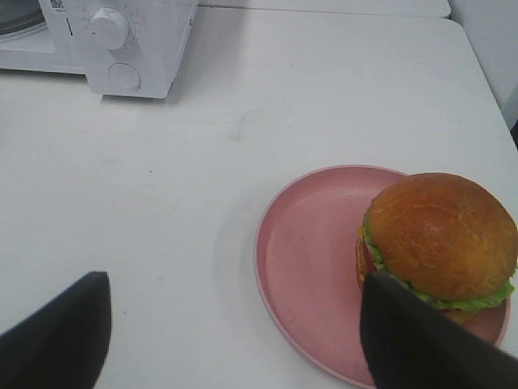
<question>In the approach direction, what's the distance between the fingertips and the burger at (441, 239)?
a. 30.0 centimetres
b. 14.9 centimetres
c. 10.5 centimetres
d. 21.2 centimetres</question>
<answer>b.</answer>
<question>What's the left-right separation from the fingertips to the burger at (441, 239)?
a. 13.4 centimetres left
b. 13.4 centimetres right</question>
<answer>b.</answer>
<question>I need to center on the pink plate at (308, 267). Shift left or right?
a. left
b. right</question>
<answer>b.</answer>
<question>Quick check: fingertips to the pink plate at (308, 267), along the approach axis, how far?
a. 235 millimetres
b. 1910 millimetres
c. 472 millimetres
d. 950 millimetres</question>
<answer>a.</answer>
